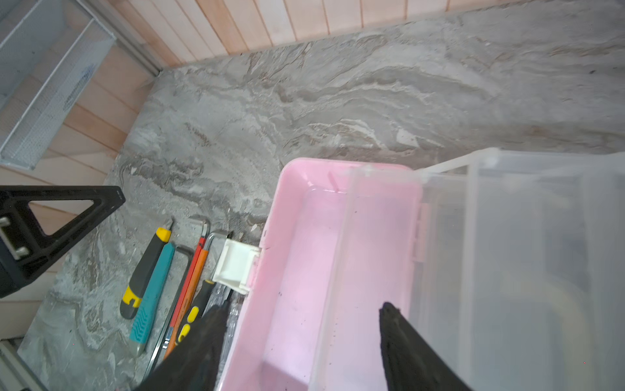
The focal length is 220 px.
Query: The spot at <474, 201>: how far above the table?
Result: 13.6 cm
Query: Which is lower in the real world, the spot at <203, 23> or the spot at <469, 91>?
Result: the spot at <469, 91>
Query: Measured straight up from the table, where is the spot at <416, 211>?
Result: 7.5 cm
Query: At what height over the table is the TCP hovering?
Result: 19.1 cm
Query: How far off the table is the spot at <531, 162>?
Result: 12.9 cm
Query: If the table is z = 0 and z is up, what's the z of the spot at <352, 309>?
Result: 8.0 cm
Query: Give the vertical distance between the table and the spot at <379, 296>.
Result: 7.9 cm
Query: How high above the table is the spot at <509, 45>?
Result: 0.0 cm
